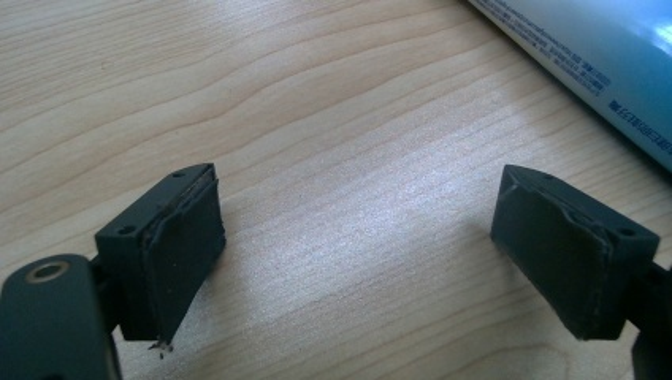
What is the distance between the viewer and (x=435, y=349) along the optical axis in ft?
0.31

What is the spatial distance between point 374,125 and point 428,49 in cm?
4.3

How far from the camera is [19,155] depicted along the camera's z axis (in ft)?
0.38

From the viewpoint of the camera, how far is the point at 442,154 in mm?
118

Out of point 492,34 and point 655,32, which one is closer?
point 655,32

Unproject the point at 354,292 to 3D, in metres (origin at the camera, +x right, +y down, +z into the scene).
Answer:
(0.005, 0.029, 0.099)

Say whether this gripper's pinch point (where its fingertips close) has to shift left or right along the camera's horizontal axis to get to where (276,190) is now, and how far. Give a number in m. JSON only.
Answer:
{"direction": "left", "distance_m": 0.029}

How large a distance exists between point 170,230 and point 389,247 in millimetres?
62

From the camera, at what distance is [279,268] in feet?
0.33

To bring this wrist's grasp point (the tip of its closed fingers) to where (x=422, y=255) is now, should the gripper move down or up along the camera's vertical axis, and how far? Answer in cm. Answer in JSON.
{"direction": "down", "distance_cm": 1.8}

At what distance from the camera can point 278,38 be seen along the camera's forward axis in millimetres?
138

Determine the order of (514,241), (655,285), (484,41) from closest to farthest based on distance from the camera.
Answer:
1. (655,285)
2. (514,241)
3. (484,41)

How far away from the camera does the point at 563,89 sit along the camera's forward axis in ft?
0.43

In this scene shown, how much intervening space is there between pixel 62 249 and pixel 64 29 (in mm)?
94

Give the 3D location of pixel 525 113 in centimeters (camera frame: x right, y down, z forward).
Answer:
(6.9, -2.8, 12.5)

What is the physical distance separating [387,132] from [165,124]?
0.08m

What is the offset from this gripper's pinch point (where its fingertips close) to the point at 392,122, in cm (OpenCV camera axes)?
(1.0, -2.6, 1.1)

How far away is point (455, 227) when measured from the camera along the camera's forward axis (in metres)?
0.11

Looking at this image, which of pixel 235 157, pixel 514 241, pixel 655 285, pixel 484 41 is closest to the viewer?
pixel 655 285

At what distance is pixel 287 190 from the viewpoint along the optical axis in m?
0.11

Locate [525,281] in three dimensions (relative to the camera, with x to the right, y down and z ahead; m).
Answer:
(0.056, 0.027, 0.101)

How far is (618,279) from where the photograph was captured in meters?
0.07

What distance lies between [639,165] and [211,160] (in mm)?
146

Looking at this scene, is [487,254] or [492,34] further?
[492,34]

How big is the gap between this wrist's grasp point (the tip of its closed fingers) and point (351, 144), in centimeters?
1.9

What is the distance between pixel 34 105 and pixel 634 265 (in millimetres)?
181

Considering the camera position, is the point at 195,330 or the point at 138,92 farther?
the point at 138,92
